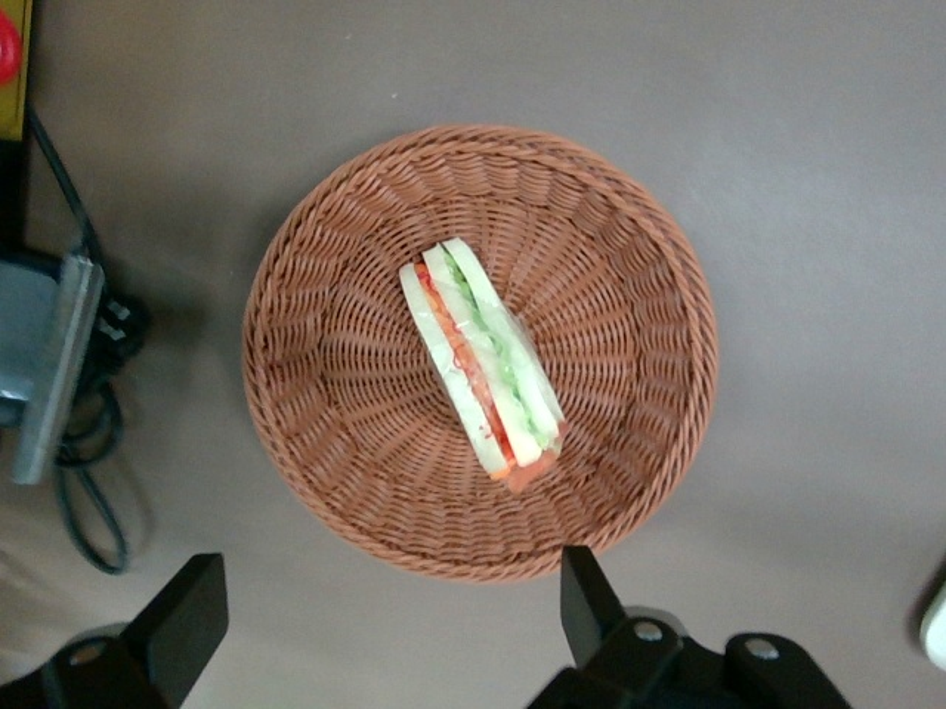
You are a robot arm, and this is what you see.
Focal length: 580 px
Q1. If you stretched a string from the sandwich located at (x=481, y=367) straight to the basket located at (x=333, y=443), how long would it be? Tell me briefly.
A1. Best guess: 15.1 cm.

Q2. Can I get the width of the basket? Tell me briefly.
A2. Around 29.2 cm across.

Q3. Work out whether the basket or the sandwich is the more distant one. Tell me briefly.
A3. I think the basket.

